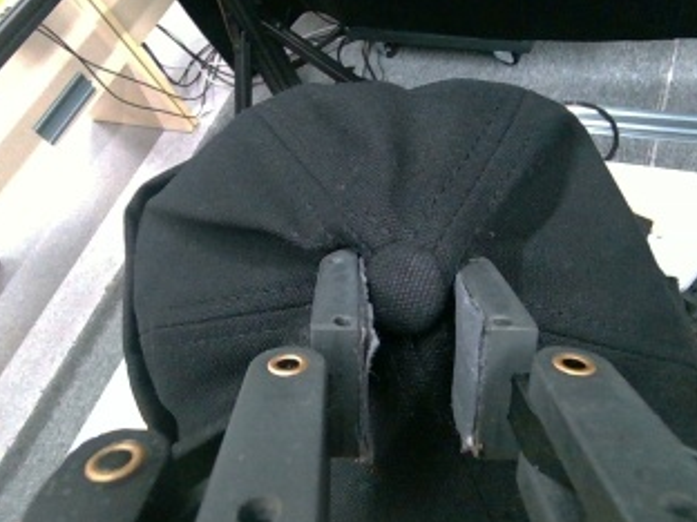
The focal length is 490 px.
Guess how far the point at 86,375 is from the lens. 1398 mm
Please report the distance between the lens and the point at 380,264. 100 mm
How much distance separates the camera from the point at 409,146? 121 mm
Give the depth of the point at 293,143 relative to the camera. 126 mm
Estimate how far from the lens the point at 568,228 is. 119 mm
